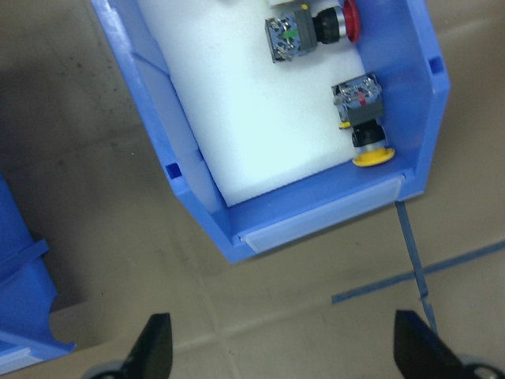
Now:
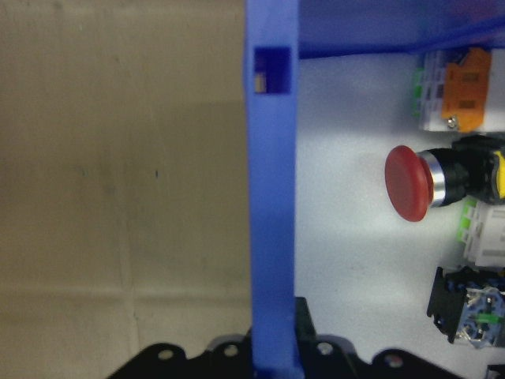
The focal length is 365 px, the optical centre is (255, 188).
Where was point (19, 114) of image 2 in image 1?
[107, 227]
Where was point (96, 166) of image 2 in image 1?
[170, 246]
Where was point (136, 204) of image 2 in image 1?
[206, 263]
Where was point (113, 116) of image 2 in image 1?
[172, 206]
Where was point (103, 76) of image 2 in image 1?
[158, 181]
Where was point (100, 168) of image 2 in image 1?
[173, 246]
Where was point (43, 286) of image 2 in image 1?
hidden
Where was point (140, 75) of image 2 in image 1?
hidden
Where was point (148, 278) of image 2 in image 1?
[231, 318]
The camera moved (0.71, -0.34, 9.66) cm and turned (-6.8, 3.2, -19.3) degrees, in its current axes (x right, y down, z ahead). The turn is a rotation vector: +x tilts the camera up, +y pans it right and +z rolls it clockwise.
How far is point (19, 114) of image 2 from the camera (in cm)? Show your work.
Same point in image 1: (107, 227)
Lens distortion: small
Corrected for the turn = (107, 227) rotated by (6.8, -3.2, 19.3) degrees = (85, 129)
Disparity in x = 85 - 19 = 66 px
Pixels from centre = 85 - 255 = -170 px
Depth = (focal length * move right - pixels from centre * move ahead) / disparity = (365 * 0.71 - (-170) * 9.66) / 66 = (259.15 - (-1642.2)) / 66 = 1901.35 / 66 = 28.8 cm
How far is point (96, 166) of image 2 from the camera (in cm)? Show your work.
Same point in image 1: (170, 246)
Lens distortion: small
Corrected for the turn = (170, 246) rotated by (6.8, -3.2, 19.3) degrees = (142, 169)
Disparity in x = 142 - 96 = 46 px
Pixels from centre = 142 - 255 = -113 px
Depth = (focal length * move right - pixels from centre * move ahead) / disparity = (365 * 0.71 - (-113) * 9.66) / 46 = (259.15 - (-1091.58)) / 46 = 1350.73 / 46 = 29.4 cm
